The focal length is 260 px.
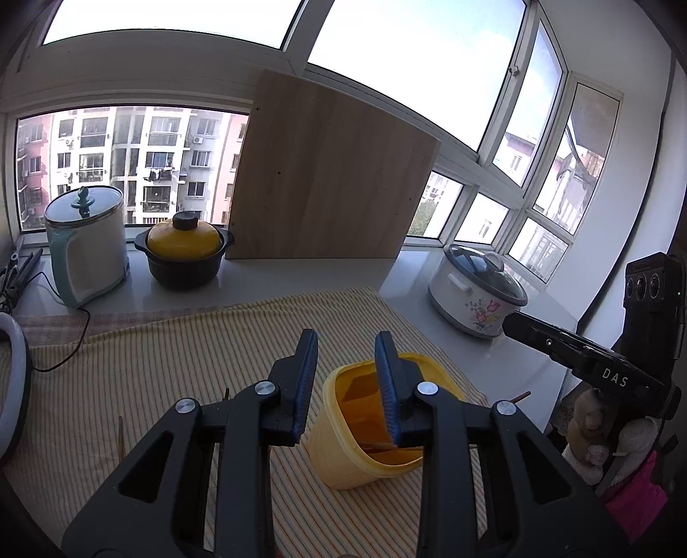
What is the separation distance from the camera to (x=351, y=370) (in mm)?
243

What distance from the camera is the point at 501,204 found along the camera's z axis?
1435 mm

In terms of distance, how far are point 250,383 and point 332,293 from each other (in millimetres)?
284

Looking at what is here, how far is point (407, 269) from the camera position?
33.18 inches

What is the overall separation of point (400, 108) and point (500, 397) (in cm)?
79.1

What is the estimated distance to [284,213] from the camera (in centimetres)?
57.7

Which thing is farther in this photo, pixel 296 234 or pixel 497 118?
pixel 497 118

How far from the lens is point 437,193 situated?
3.326 ft

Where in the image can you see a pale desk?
(411,274)

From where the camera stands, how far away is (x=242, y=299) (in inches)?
18.58

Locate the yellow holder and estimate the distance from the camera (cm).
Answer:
(343, 464), 18.8 cm

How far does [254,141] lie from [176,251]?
10.04 inches

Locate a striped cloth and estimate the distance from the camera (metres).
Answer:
(129,378), 0.243 metres

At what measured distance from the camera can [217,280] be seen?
1.598ft

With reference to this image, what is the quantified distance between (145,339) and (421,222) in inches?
40.49

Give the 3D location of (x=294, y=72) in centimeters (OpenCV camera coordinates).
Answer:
(-10.2, -41.3, 43.1)

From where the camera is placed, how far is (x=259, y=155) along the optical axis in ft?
1.559

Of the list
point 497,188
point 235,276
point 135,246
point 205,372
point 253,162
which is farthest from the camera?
point 497,188

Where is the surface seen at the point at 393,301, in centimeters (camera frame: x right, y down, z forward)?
(12.4, 7.4, 65.4)

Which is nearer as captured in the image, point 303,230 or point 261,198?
point 261,198
